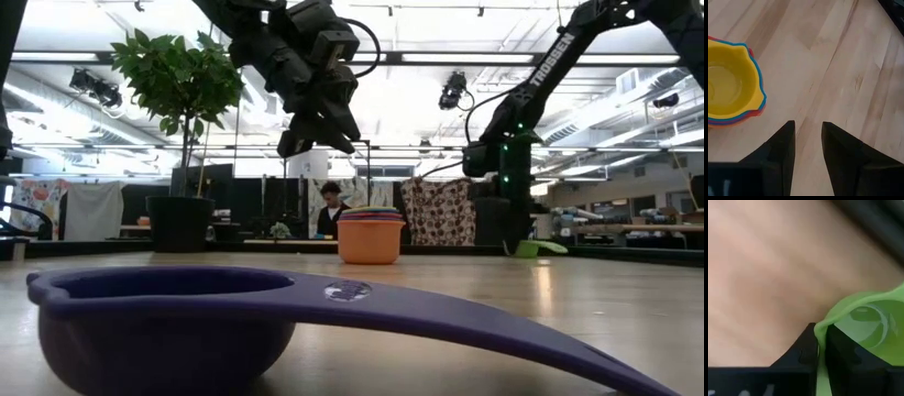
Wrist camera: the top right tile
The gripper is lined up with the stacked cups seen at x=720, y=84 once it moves 8.4cm to the left and 1.0cm up.
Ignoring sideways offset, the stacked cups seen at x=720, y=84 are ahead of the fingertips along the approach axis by 7.2cm.
